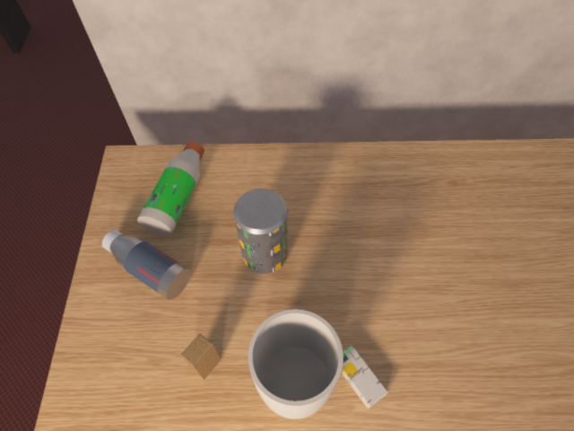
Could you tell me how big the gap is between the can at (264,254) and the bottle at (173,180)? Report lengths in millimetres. 102
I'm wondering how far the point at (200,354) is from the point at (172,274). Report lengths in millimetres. 124
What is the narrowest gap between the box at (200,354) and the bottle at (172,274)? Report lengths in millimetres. 84
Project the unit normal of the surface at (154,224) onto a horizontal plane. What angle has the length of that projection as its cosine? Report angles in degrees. 1
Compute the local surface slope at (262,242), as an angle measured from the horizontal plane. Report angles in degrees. 90
